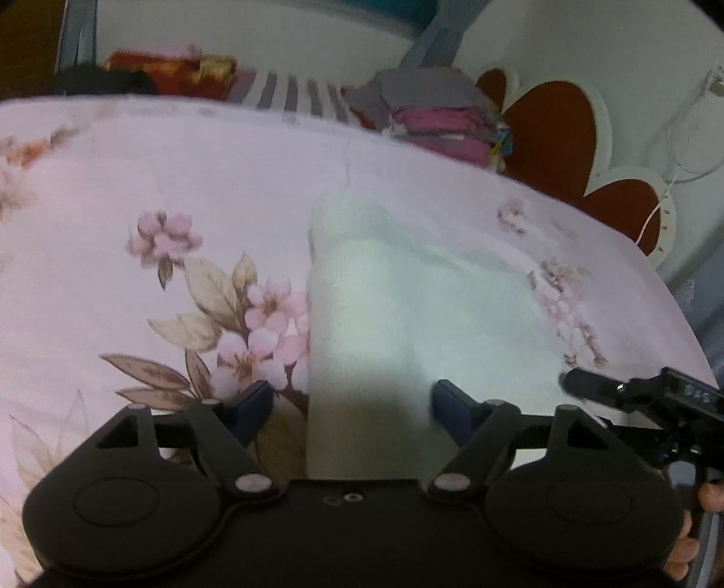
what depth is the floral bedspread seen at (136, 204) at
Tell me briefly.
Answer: I'd say 19 cm.
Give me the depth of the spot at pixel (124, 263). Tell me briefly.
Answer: 16 cm or so.
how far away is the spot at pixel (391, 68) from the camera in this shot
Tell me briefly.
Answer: The camera is 146 cm from the spot at pixel (391, 68).
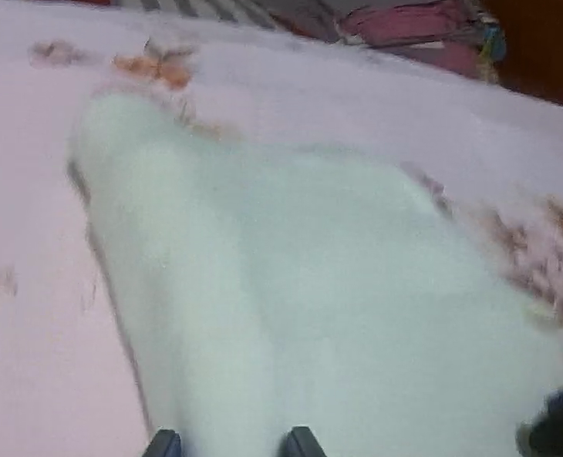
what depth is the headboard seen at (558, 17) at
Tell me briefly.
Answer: I'd say 150 cm.
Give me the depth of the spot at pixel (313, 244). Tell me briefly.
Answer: 24 cm or so.
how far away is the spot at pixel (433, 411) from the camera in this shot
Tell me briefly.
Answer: The camera is 20 cm from the spot at pixel (433, 411).
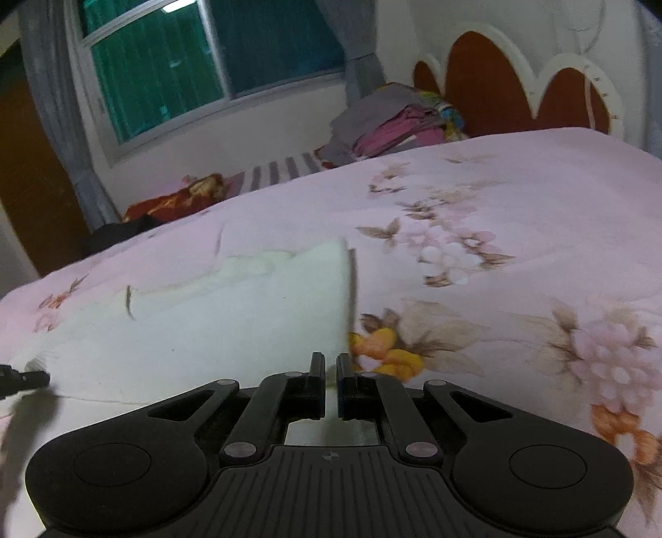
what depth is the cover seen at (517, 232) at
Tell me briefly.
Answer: I'd say 26 cm.
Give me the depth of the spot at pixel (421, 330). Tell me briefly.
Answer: 21 cm or so.
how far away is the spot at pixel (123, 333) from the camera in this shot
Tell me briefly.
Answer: The camera is 27 cm from the spot at pixel (123, 333).
